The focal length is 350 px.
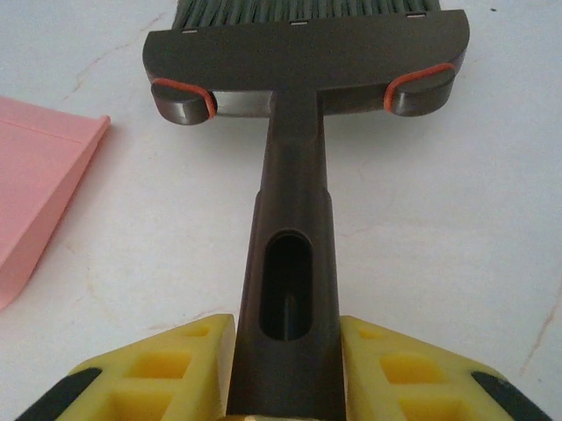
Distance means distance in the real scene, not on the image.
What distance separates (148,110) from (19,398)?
154 millimetres

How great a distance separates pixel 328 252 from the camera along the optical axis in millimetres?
100

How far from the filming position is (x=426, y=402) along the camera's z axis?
5.9 cm

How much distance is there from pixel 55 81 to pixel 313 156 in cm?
18.1

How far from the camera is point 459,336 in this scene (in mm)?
142

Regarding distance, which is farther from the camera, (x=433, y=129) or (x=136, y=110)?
(x=136, y=110)

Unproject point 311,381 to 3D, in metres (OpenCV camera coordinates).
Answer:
(0.007, 0.036, 0.073)

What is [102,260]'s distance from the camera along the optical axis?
0.561 ft

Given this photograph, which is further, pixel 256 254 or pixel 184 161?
pixel 184 161

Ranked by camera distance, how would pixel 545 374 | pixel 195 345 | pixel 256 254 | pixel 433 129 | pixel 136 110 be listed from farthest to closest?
pixel 136 110, pixel 433 129, pixel 545 374, pixel 256 254, pixel 195 345

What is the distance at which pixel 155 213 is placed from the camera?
0.174m

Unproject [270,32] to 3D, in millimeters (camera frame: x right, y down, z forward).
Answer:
(-4, -80, 154)

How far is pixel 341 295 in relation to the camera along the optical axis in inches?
5.99

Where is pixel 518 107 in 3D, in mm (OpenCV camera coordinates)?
(116, -50, 166)

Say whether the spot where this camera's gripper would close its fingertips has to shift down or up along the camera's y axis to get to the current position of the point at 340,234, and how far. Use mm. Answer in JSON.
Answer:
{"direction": "up", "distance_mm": 22}

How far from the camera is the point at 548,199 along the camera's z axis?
0.152 meters

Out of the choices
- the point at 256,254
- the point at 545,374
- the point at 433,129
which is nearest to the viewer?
the point at 256,254

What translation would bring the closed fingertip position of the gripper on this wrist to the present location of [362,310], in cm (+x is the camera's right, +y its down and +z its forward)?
(3.5, 1.0, 5.6)

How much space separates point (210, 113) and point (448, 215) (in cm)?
11.6

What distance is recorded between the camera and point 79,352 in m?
0.160

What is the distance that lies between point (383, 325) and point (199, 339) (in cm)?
9.6

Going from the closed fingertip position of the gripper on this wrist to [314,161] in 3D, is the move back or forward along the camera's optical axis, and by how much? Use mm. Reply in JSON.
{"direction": "forward", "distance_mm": 25}

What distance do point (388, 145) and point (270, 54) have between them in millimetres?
71

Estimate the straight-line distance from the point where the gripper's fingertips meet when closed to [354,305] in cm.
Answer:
6.5

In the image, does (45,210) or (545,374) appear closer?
(545,374)

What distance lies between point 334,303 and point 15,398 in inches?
6.46

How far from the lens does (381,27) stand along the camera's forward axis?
0.146 meters
